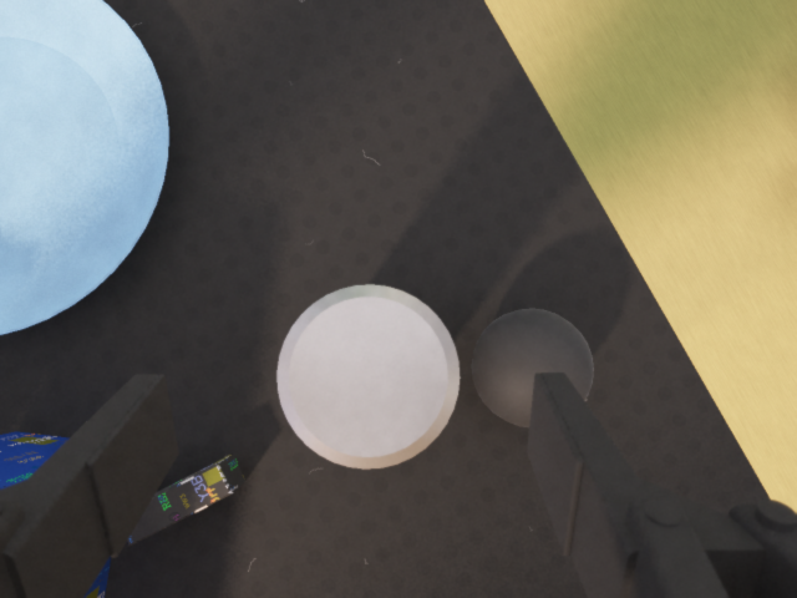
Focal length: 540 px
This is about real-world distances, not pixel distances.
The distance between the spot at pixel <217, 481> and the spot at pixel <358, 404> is 135 mm.
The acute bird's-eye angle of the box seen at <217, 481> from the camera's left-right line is 27 degrees.
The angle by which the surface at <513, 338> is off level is 43 degrees.
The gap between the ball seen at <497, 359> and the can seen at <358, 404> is 21 mm.
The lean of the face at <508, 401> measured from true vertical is 39 degrees.
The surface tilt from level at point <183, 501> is 0 degrees.
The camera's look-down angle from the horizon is 84 degrees.
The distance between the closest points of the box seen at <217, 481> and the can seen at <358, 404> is 58 mm.
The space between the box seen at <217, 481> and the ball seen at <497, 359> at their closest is 124 mm.
